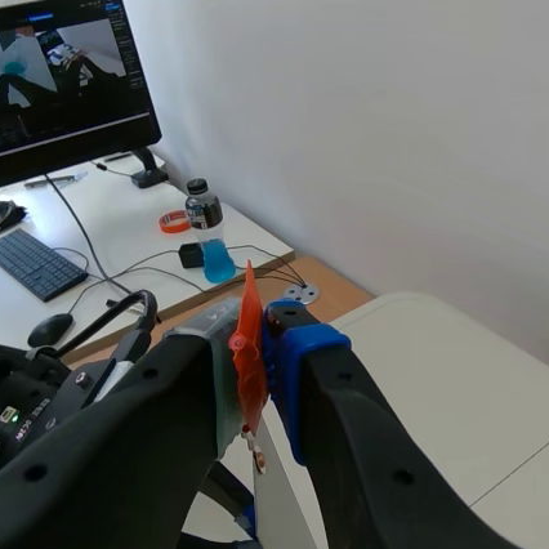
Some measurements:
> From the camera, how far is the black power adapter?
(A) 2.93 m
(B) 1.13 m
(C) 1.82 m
B
